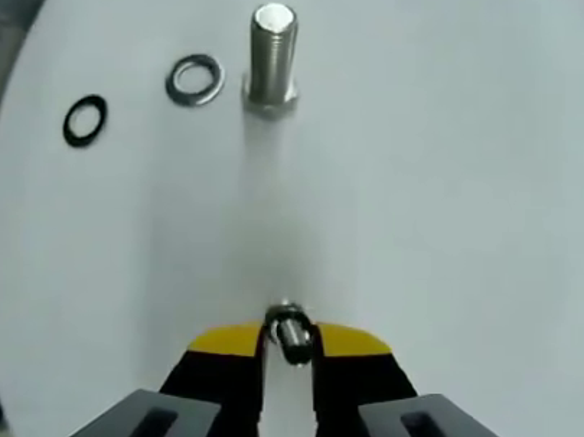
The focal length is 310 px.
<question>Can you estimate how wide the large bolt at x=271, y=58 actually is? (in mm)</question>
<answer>Close to 18 mm.</answer>
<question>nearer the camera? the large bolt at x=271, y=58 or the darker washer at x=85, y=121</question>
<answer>Going with the large bolt.</answer>
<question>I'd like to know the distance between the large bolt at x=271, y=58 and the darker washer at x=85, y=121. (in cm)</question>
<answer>Somewhere around 12.1 cm.</answer>
